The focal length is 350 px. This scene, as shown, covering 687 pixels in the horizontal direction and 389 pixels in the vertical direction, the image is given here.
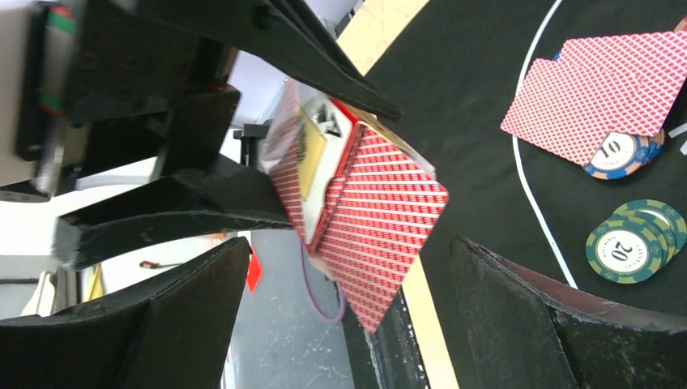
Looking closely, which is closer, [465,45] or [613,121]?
[613,121]

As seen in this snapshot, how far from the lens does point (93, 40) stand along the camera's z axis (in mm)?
96

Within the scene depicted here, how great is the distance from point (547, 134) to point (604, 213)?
7.1 cm

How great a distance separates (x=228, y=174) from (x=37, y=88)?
0.295 feet

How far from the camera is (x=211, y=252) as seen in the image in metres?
0.116

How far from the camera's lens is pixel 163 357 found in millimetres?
81

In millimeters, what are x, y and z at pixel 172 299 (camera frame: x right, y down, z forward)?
(-43, 24, 85)

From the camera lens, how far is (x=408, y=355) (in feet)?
1.199

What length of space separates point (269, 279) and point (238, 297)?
51.3 centimetres

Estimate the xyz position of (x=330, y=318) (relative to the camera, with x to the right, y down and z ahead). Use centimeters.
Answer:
(-2.5, 16.0, 46.9)

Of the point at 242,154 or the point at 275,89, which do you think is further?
the point at 275,89

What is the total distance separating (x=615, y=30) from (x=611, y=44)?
0.062ft

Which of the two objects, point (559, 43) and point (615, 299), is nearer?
point (615, 299)

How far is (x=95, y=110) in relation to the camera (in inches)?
4.26

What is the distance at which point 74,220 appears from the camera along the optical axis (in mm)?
118

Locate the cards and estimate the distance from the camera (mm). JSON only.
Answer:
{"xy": [380, 218], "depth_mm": 125}

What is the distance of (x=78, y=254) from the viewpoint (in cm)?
12.1

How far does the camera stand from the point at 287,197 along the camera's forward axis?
0.583ft
